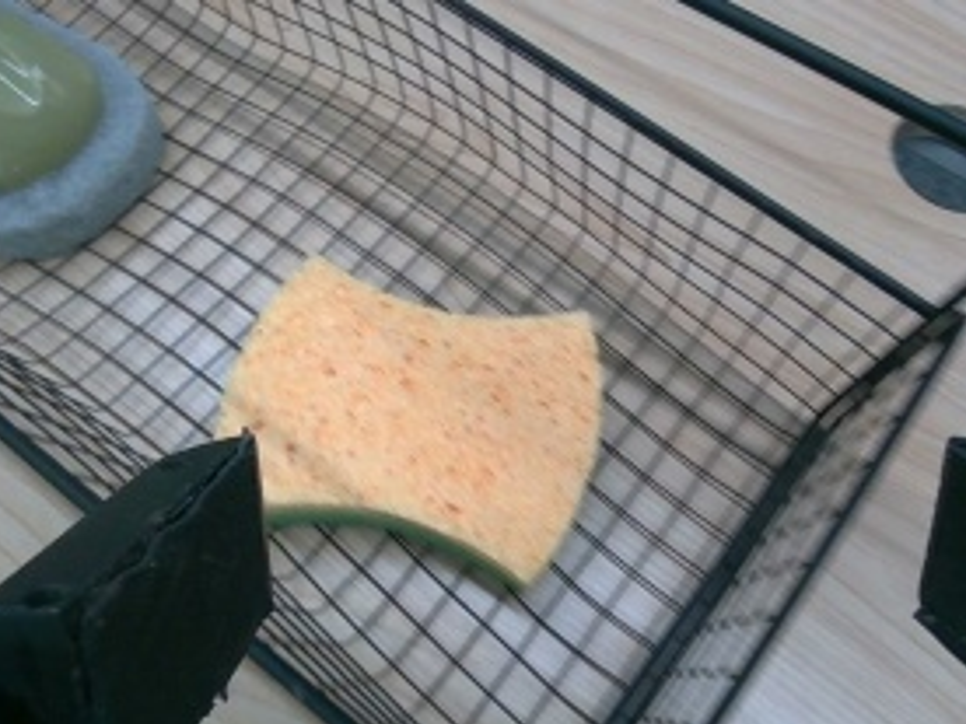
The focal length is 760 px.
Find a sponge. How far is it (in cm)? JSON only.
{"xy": [428, 410], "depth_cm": 20.2}
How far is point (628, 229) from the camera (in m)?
0.26
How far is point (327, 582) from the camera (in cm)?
21.3
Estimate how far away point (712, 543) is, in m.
0.22
